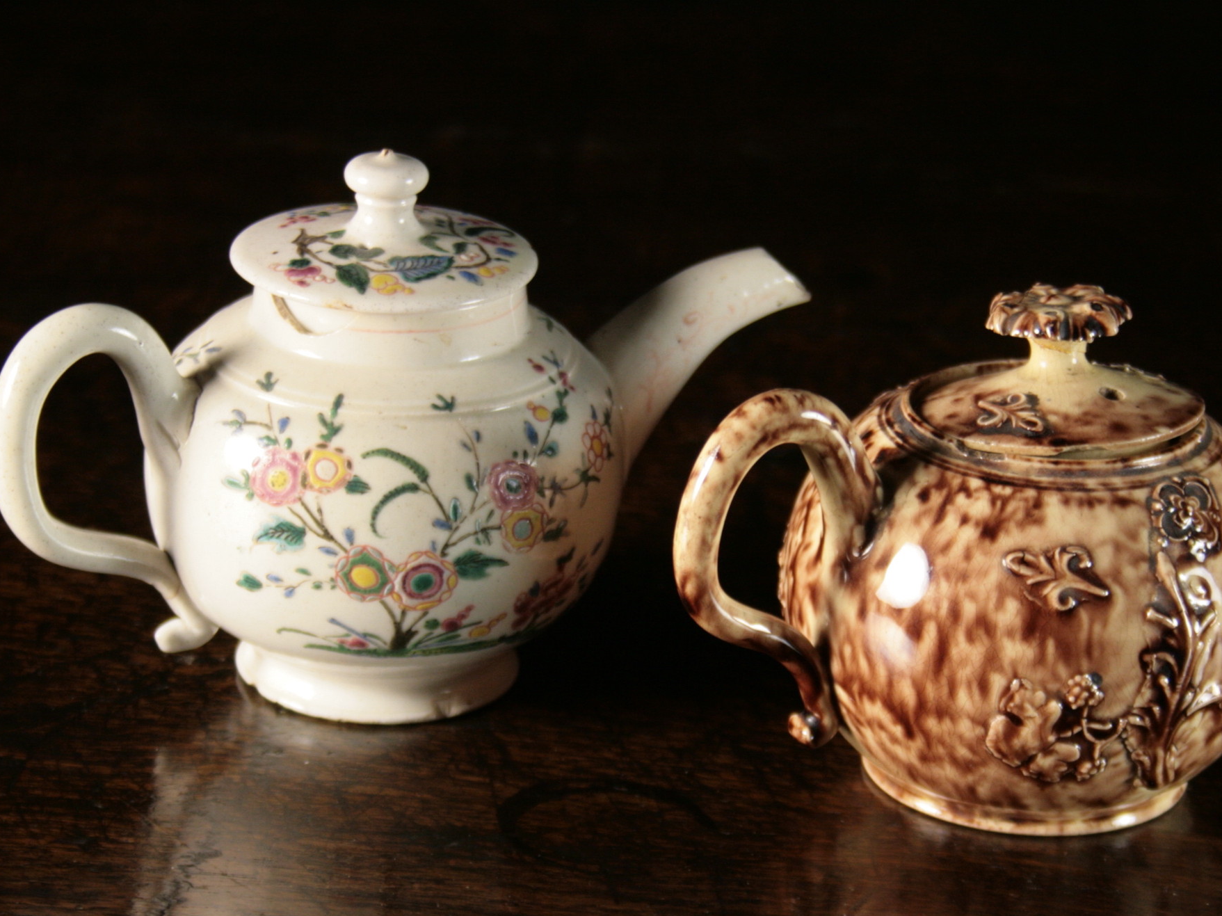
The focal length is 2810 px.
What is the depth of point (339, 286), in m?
0.636
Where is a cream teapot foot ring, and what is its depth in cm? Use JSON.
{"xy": [379, 684], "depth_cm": 67.4}
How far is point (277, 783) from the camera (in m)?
0.653
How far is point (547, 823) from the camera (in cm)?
64.2
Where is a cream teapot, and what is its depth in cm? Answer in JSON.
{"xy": [378, 446], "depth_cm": 63.2}
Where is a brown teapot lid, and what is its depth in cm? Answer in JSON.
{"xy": [1061, 387], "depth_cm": 62.4}
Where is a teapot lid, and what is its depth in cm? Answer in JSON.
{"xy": [384, 249], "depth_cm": 64.9}
